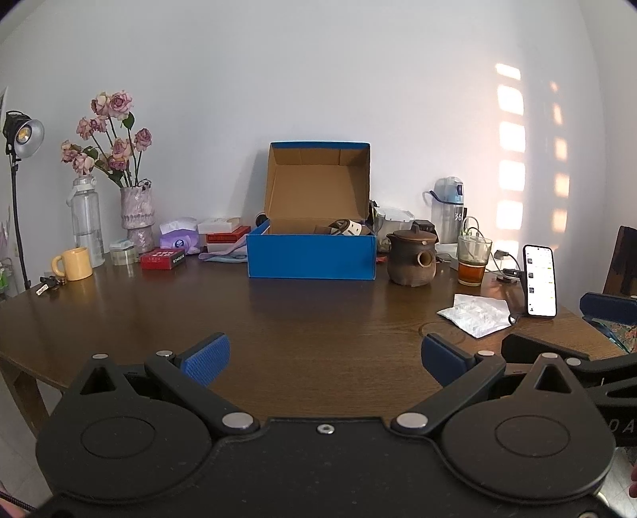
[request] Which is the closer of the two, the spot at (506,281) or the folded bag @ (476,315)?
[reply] The folded bag @ (476,315)
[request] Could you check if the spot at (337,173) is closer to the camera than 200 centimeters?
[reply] Yes
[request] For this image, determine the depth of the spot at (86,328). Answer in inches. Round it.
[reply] 16 inches
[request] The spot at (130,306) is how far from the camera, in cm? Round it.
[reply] 51 centimeters
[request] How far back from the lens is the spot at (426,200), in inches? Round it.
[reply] 38 inches
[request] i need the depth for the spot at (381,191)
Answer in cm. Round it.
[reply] 96 centimeters
